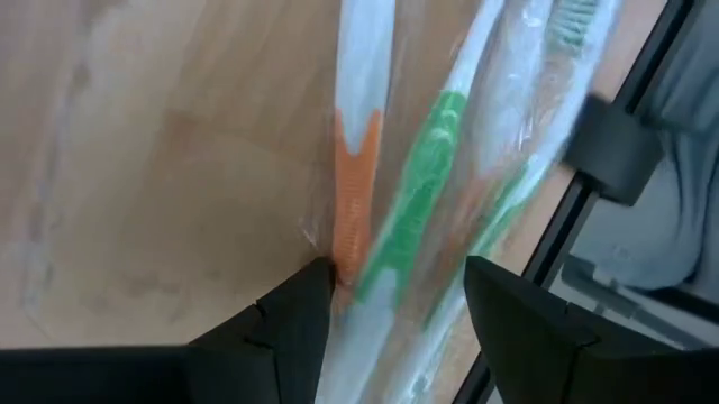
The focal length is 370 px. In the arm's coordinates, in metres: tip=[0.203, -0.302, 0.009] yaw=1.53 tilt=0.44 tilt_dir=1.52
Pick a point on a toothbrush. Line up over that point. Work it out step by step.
Toothbrush: at (355, 207)
Going straight down, the gripper lands at: (379, 253)
Error right in the picture ≈ -0.008 m
Error up in the picture ≈ 0.017 m
Picture right, in the arm's axes = (cos(yaw), sin(yaw)) = (cos(1.53), sin(1.53)) = (0.041, 0.999)
Picture up, in the arm's axes = (-sin(yaw), cos(yaw)) = (-0.999, 0.041)
Move = error right · picture right + error up · picture up = -0.008 · (0.041, 0.999) + 0.017 · (-0.999, 0.041) = (-0.017, -0.007) m
Goal = tip + move = (0.203, -0.302) + (-0.017, -0.007) = (0.186, -0.309) m
Length of the move = √((-0.017)² + (-0.007)²) = 0.018 m
Lined up already (within 0.02 m)? 0.018 < 0.02, so yes
